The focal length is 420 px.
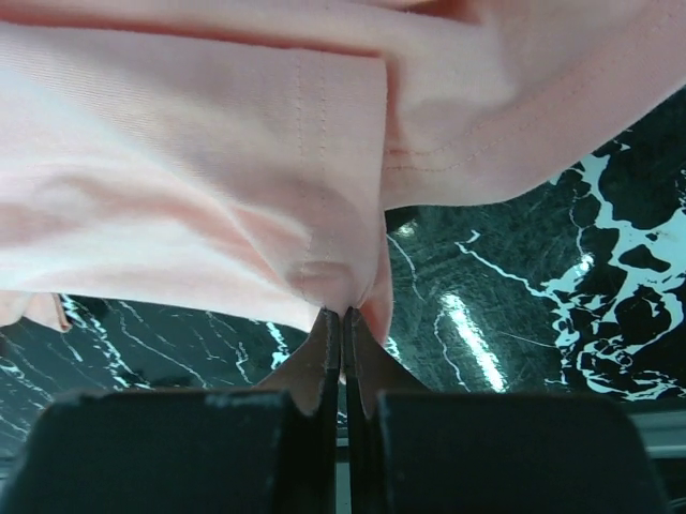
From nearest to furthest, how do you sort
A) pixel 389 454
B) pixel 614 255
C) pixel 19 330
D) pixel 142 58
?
pixel 389 454, pixel 142 58, pixel 614 255, pixel 19 330

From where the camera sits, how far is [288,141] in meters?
0.13

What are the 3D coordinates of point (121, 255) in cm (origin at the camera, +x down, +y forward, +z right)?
(-0.3, 18.4, -9.9)

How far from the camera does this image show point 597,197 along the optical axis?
0.474ft

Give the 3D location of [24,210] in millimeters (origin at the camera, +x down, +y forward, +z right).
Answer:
(-22, 178, -139)

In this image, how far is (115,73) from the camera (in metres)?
0.12

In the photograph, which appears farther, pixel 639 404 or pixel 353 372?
pixel 639 404

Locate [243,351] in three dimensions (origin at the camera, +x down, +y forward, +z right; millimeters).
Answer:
(56, 260, -64)

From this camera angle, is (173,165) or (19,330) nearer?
(173,165)

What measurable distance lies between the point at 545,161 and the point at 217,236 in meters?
0.12

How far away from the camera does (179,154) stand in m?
0.13

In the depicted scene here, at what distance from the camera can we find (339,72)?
0.397ft

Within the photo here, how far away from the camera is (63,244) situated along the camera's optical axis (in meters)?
0.18

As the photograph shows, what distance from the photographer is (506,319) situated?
0.19m

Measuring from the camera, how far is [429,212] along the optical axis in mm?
165

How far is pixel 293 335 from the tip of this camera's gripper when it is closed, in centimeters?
9.6

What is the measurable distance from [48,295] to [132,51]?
8.24 inches

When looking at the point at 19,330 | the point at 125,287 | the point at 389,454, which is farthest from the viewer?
the point at 19,330

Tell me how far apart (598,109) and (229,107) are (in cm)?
11.0

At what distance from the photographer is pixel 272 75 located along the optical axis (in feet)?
0.40

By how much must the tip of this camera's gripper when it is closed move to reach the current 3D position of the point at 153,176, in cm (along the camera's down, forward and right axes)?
(-5.1, 0.7, -7.0)

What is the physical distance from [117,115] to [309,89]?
0.06 meters

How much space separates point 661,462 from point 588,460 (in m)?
0.27

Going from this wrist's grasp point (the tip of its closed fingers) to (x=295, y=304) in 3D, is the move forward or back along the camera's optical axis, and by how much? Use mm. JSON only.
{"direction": "forward", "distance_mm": 30}

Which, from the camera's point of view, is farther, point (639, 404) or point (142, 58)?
point (639, 404)

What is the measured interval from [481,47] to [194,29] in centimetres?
8.2

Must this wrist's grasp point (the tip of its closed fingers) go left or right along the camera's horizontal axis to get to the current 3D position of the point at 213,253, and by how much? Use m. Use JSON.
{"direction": "left", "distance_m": 0.053}
